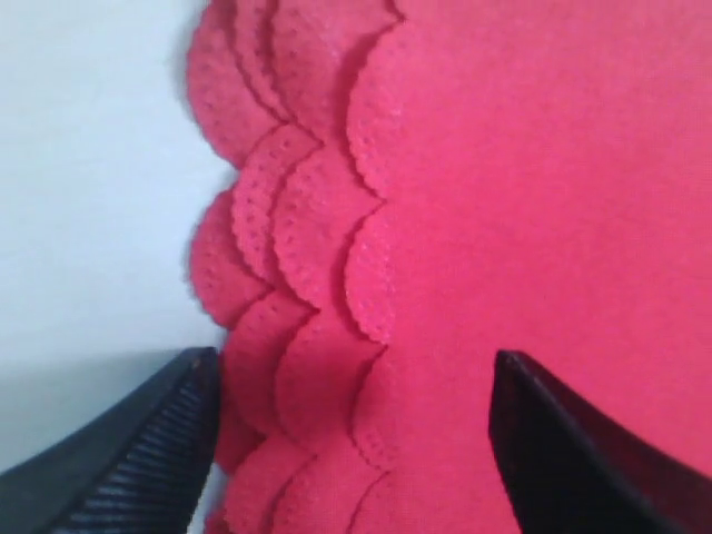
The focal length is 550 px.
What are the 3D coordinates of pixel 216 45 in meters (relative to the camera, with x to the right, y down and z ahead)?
(-0.024, -0.035, 0.098)

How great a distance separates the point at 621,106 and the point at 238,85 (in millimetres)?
86

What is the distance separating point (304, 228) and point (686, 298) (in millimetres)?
112

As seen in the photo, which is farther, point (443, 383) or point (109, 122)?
point (443, 383)

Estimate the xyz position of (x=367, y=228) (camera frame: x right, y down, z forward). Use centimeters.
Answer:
(0.3, -0.3, 11.5)

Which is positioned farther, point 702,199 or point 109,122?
point 702,199

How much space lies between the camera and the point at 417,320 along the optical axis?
0.127 meters

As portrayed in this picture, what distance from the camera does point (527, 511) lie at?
0.325 ft

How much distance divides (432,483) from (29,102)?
126 mm

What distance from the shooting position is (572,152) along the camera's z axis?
12.6cm

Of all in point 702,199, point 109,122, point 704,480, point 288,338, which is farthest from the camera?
point 702,199

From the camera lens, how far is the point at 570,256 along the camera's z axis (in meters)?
0.134

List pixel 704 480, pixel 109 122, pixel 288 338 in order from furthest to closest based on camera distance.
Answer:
pixel 288 338
pixel 109 122
pixel 704 480

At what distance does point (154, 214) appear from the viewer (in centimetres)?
10.6

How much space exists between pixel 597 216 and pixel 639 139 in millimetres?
20

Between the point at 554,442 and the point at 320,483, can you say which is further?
the point at 320,483

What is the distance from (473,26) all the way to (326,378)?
0.081 m

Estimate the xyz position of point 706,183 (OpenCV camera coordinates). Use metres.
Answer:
(0.089, -0.015, 0.140)

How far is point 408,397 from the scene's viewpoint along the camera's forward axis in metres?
0.134

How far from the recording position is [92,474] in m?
0.069

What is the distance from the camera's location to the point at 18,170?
9.7 cm

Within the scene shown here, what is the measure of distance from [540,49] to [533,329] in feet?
0.219

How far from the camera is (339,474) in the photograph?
5.27 inches
